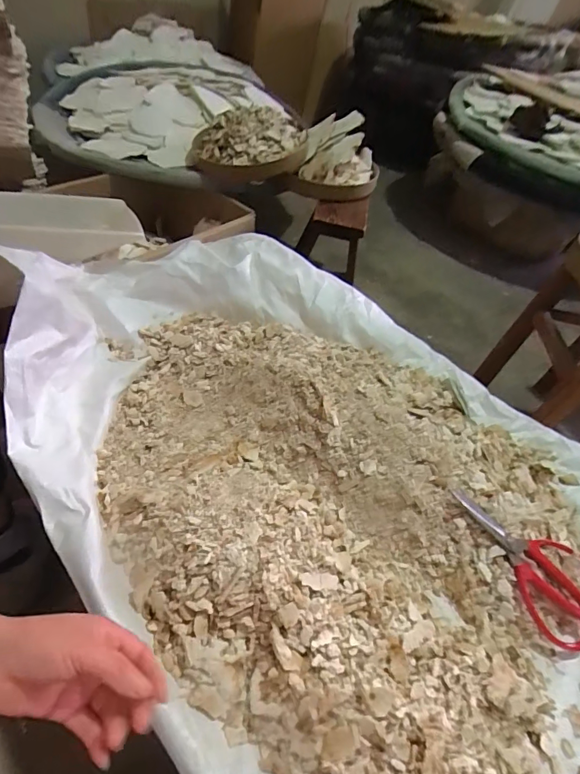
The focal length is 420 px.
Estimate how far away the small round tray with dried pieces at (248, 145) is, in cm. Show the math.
Endpoints: (191, 145), (308, 145)
True size ≈ 32.6 cm
Size in pixels = 308 - 191 = 117 px
Depth = focal length * true size / size in pixels = 420 * 32.6 / 117 = 117.0 cm
